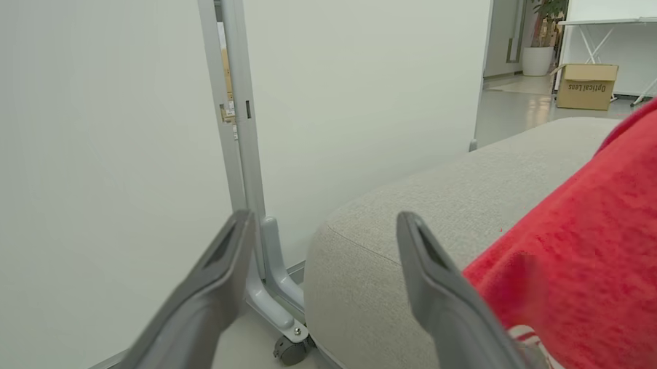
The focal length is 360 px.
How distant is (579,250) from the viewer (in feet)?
0.536

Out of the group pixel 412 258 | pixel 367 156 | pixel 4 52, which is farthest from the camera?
pixel 367 156

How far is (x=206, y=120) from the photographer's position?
0.661 m

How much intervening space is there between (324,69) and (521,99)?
3.555 m

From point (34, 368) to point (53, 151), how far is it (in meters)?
0.368

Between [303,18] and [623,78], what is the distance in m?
3.907

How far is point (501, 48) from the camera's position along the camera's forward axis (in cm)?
438.9

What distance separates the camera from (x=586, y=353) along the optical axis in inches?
6.16

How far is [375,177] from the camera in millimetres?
1028

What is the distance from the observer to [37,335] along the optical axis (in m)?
0.537

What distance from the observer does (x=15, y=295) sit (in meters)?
0.506

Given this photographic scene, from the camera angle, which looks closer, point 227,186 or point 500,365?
point 500,365

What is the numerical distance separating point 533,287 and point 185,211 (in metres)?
0.617

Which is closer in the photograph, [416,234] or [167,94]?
[416,234]

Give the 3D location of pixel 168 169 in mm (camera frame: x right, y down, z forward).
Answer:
(-286, -27, 630)

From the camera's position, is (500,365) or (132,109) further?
(132,109)

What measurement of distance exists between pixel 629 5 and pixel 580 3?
40.9cm

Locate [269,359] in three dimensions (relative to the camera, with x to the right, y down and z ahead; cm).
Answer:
(-11.9, 35.8, 70.6)

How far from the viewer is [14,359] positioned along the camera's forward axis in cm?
51.9

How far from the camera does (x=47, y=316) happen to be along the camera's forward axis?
21.35 inches

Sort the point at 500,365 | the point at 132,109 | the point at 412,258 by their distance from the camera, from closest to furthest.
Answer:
the point at 500,365
the point at 412,258
the point at 132,109

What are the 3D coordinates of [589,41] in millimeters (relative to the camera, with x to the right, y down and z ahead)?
(2511, -1377, 3492)

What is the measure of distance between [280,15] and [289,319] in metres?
0.612
